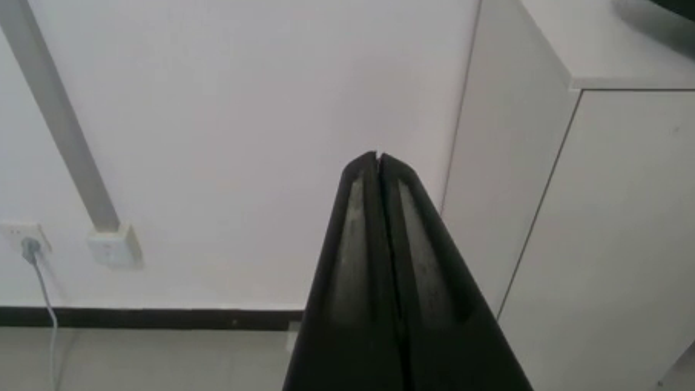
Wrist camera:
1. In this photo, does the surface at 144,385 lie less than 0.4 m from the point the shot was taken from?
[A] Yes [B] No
[B] No
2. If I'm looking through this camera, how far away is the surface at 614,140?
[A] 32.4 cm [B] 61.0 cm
[A] 32.4 cm
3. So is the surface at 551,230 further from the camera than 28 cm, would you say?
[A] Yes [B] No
[A] Yes
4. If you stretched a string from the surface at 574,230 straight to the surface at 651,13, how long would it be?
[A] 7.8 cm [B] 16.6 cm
[B] 16.6 cm
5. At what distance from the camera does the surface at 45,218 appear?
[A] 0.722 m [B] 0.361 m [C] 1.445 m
[A] 0.722 m
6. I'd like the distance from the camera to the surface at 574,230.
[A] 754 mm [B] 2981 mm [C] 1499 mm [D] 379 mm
[D] 379 mm
